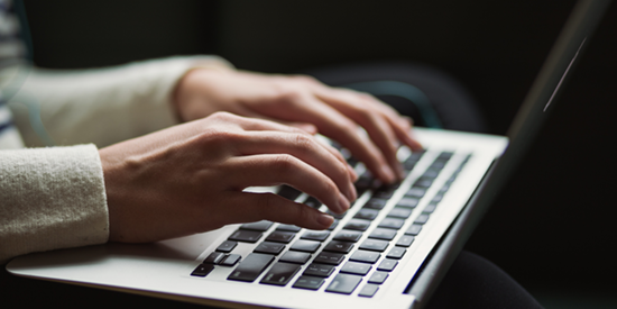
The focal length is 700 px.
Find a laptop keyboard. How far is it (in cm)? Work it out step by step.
Location: (339, 239)
Edges: (193, 275), (469, 156)
Size in the image = √((469 - 193)² + (275 - 156)²) = 301 px
Actual size ≈ 20.0 cm
Distance = focal length × actual size / size in the image = 700 × 20.0 / 301 = 46.5 cm
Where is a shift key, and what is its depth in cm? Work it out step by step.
Location: (251, 267)
Edges: (228, 279), (273, 255)
Size in the image = √((273 - 228)² + (279 - 255)²) = 51 px
Actual size ≈ 3.2 cm
Distance = focal length × actual size / size in the image = 700 × 3.2 / 51 = 43.9 cm
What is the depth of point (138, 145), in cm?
50.5
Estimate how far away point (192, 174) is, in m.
0.47
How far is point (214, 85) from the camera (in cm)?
69.8
